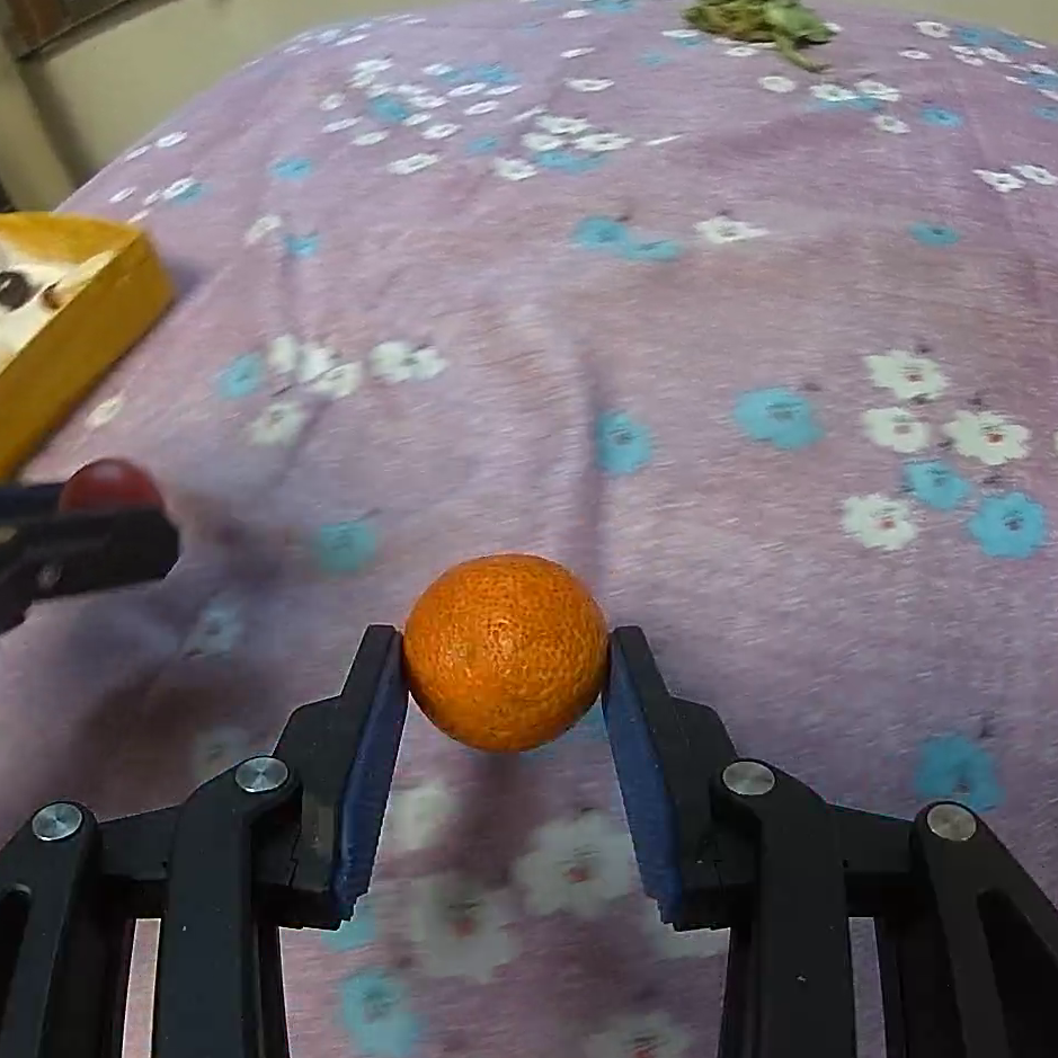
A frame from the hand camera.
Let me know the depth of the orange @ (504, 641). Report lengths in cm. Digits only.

10.3

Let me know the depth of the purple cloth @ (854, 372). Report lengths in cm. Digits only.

19.3

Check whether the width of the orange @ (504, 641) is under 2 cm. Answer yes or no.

No

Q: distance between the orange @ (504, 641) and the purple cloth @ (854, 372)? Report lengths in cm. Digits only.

15.3

